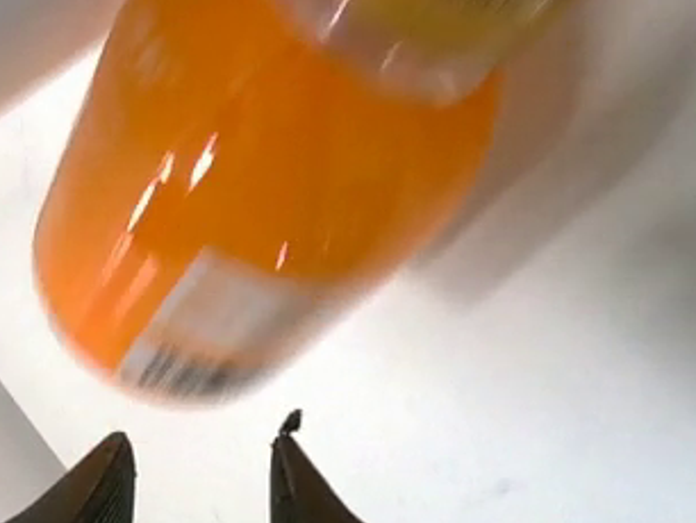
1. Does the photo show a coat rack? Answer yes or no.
No.
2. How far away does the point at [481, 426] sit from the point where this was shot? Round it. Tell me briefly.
Looks like 23 centimeters.
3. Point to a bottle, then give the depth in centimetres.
[285, 153], 13 centimeters
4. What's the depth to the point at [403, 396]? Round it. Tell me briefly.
Depth: 25 centimeters.
